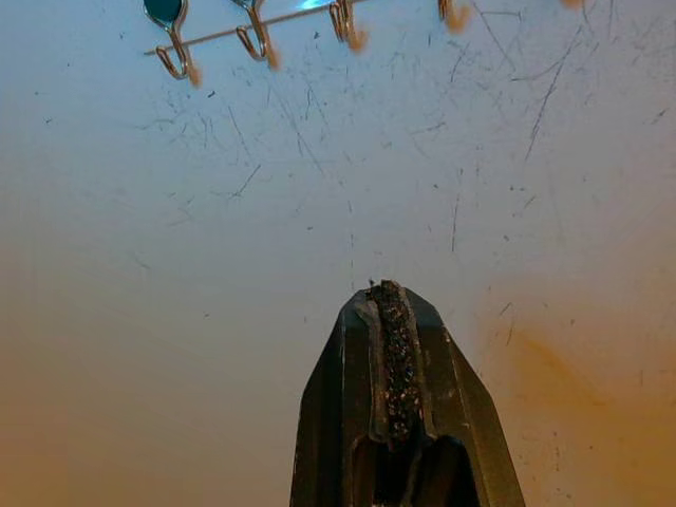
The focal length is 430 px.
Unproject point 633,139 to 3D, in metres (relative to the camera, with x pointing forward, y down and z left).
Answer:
(0.145, -0.037, -0.101)

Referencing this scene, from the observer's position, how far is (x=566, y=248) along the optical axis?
0.158m

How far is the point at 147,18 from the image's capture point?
0.616 ft

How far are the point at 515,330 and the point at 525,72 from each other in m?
0.097

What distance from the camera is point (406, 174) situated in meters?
0.172

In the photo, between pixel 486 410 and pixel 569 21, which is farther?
pixel 569 21

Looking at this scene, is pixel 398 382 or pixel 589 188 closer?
pixel 398 382

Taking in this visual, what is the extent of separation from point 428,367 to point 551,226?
10.8cm

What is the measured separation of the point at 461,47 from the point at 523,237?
0.075 metres

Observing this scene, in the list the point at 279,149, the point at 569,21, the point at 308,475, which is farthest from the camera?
the point at 279,149

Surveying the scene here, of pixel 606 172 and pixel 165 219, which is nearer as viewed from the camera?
pixel 606 172

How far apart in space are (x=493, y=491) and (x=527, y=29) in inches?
5.91

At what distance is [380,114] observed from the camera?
170mm

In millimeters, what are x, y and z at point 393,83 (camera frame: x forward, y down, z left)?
(167, -64, -21)

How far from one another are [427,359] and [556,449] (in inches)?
5.43

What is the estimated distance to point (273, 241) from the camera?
199mm

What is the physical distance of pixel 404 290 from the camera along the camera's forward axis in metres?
0.094

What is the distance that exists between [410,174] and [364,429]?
120mm

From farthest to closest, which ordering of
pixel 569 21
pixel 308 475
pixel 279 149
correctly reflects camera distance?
pixel 279 149 → pixel 569 21 → pixel 308 475

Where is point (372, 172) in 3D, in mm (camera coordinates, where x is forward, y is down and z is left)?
(176, -31, -14)

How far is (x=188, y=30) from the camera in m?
0.184

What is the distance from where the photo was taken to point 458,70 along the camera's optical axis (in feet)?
0.523

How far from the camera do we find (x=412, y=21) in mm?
160
